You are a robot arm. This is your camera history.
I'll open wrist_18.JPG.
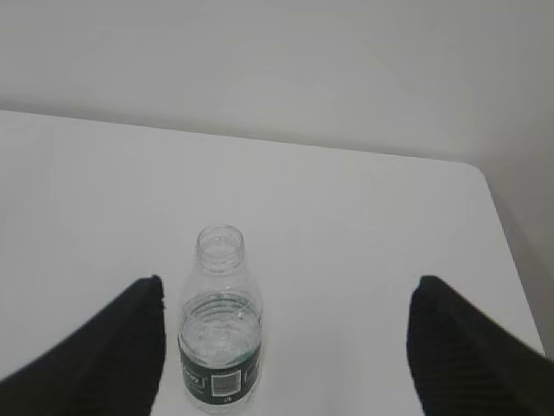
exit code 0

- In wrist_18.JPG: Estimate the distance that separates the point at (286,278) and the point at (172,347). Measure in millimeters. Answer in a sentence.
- The distance is about 129 millimetres.
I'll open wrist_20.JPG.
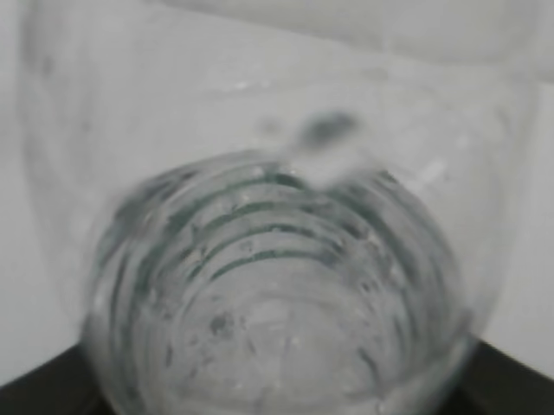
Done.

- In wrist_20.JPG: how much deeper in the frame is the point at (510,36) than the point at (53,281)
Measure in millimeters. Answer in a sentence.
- Depth difference is 165 millimetres.
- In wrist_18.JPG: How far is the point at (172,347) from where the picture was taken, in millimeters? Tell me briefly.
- Roughly 437 millimetres.
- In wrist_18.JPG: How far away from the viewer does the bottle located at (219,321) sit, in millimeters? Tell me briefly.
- Estimated at 324 millimetres.
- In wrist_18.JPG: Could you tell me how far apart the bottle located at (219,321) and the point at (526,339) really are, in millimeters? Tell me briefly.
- Close to 309 millimetres.
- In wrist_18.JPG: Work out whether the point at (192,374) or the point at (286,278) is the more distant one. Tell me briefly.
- The point at (286,278), I'd say.
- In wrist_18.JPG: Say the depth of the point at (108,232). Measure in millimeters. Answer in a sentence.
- The camera is 531 millimetres from the point at (108,232).
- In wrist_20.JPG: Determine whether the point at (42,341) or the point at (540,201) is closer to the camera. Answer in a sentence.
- The closer one is the point at (42,341).
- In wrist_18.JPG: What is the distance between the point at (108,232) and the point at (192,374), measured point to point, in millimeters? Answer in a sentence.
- They're about 234 millimetres apart.
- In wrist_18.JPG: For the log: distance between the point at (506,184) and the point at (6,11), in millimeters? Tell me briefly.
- Roughly 680 millimetres in a straight line.
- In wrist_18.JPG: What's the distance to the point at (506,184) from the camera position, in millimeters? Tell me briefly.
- Estimated at 683 millimetres.
